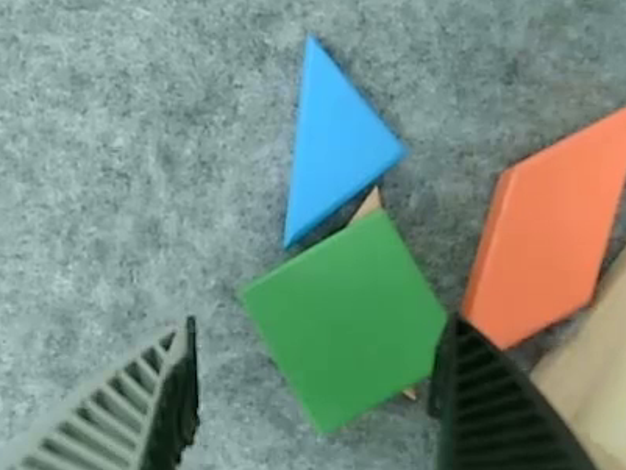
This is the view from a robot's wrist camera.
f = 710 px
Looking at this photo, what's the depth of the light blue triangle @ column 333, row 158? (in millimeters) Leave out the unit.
140
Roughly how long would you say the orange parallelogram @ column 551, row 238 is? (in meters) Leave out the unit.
0.044
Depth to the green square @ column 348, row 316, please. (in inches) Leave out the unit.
5.3
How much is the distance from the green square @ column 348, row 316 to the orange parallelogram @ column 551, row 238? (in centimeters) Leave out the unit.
4.5
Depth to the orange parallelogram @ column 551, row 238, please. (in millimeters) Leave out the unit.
143
